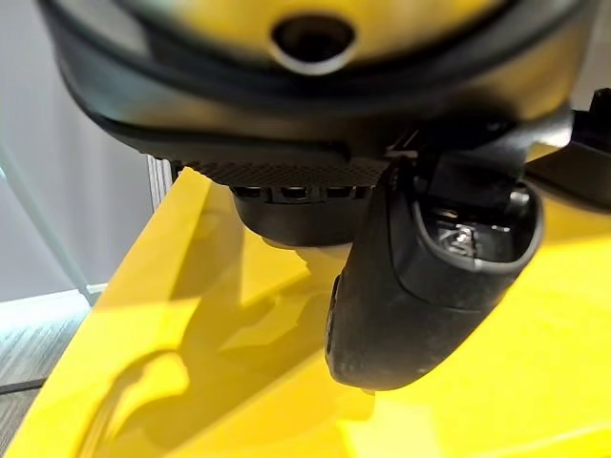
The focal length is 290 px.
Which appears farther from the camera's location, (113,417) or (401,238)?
(113,417)

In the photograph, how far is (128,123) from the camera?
0.187 ft

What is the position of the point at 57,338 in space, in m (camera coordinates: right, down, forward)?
(-0.791, 0.291, 0.868)

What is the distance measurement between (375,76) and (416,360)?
62mm

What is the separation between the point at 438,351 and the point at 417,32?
6.4 centimetres

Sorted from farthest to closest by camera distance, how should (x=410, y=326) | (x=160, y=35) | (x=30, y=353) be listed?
(x=30, y=353), (x=410, y=326), (x=160, y=35)

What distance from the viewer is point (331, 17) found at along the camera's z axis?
0.139 ft

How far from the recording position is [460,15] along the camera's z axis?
4.3cm

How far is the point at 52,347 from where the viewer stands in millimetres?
846

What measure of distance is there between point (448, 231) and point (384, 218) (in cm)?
1.3

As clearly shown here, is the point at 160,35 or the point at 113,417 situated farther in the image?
the point at 113,417

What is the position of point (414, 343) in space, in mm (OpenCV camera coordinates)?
(22, 24, 68)

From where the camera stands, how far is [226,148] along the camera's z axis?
61 mm

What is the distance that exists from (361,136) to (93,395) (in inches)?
5.75

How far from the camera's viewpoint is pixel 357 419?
10.4 centimetres

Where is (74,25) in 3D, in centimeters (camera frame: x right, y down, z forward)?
(-3.8, -3.4, 4.4)

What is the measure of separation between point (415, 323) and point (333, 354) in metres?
0.030

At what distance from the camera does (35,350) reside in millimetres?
841

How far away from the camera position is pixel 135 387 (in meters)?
0.120

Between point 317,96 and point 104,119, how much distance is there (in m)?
0.043

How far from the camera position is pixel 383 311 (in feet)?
0.219

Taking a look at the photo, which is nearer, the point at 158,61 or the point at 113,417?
the point at 158,61

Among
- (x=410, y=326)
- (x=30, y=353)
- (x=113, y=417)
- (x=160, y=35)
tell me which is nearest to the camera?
(x=160, y=35)
